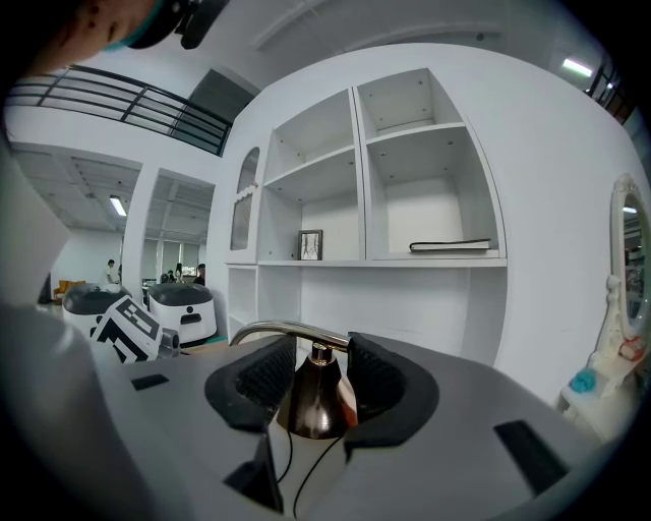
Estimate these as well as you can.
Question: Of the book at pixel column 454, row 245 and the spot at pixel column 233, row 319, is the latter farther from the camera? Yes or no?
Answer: yes

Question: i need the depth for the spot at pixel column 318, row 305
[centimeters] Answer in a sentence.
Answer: From the viewpoint of this photo, the spot at pixel column 318, row 305 is 68.3 centimetres away.

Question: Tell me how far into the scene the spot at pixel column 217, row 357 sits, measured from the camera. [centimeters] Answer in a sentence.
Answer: The camera is separated from the spot at pixel column 217, row 357 by 6.2 centimetres.

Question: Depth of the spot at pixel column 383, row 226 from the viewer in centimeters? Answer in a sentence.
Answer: Looking through the camera, the spot at pixel column 383, row 226 is about 44.6 centimetres away.

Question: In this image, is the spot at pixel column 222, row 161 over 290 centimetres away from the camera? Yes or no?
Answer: no

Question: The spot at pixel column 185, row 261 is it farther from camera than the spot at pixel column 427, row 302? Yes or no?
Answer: yes

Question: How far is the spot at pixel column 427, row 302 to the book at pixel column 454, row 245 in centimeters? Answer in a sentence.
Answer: The straight-line distance between the spot at pixel column 427, row 302 and the book at pixel column 454, row 245 is 30.9 centimetres.

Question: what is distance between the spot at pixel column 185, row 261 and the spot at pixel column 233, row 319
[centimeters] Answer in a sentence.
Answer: The distance of the spot at pixel column 185, row 261 from the spot at pixel column 233, row 319 is about 623.2 centimetres.

